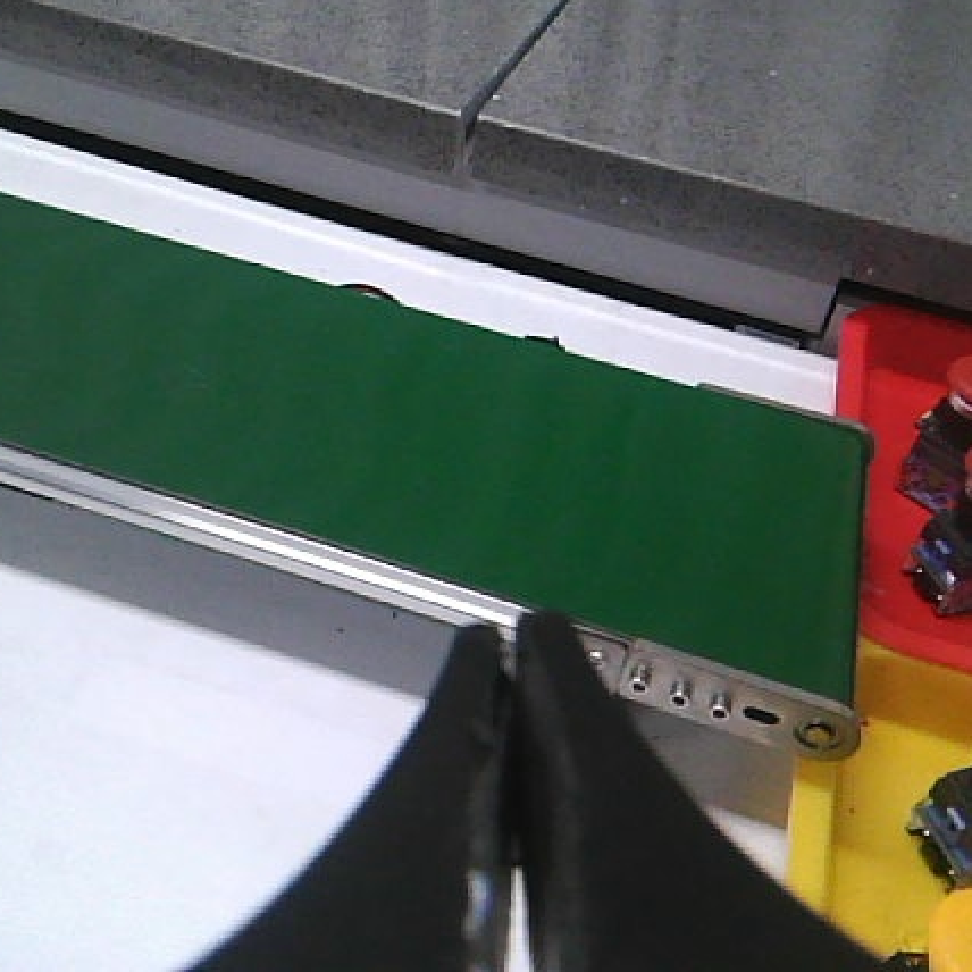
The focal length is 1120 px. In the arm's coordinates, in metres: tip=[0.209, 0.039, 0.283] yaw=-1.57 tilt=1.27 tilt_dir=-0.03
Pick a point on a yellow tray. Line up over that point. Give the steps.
Yellow tray: pixel (857, 868)
Going straight down, the gripper lands: below the image
Offset right in the image ≈ 0.147 m
Offset up in the image ≈ 0.144 m
Image right, in the arm's axes = (cos(yaw), sin(yaw)) = (cos(-1.57), sin(-1.57)) = (0.001, -1.000)
Image up, in the arm's axes = (-sin(yaw), cos(yaw)) = (1.000, 0.001)
Move = offset right × image right + offset up × image up = 0.147 × (0.001, -1.000) + 0.144 × (1.000, 0.001) = (0.144, -0.147) m
Goal = tip + move = (0.209, 0.039) + (0.144, -0.147) = (0.353, -0.108) m
Length of the move = √(0.144² + (-0.147)²) = 0.206 m
Lined up already (within 0.02 m)? 0.206 ≥ 0.02, so no
